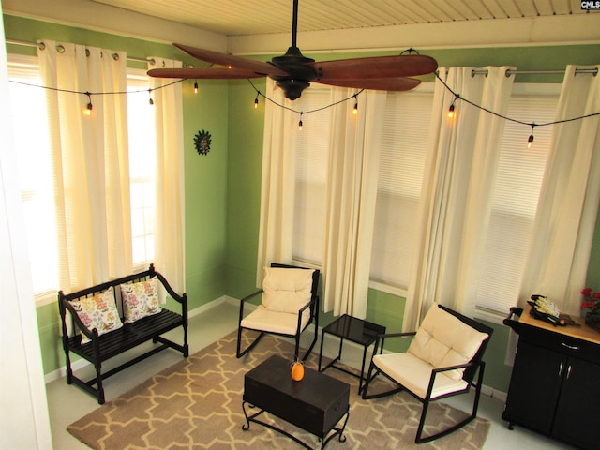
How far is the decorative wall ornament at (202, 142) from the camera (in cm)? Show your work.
Opposite edges: (202, 129), (202, 155)
Actual size ≈ 27.7 cm
Size in pixels = 155 − 129 = 26 px
Focal length ≈ 440 px
Distance from the camera = focal length × actual size ÷ size in pixels = 440 × 27.7 ÷ 26 = 468.8 cm
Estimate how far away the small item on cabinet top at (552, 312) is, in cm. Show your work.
Opposite edges: (531, 295), (566, 326)
Actual size ≈ 33.8 cm
Size in pixels = √((566 − 531)² + (326 − 295)²) = 47 px
Distance from the camera = focal length × actual size ÷ size in pixels = 440 × 33.8 ÷ 47 = 316.4 cm
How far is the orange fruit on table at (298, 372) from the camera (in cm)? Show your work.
Opposite edges: (297, 361), (297, 381)
Actual size ≈ 14.3 cm
Size in pixels = 381 − 361 = 20 px
Distance from the camera = focal length × actual size ÷ size in pixels = 440 × 14.3 ÷ 20 = 314.6 cm
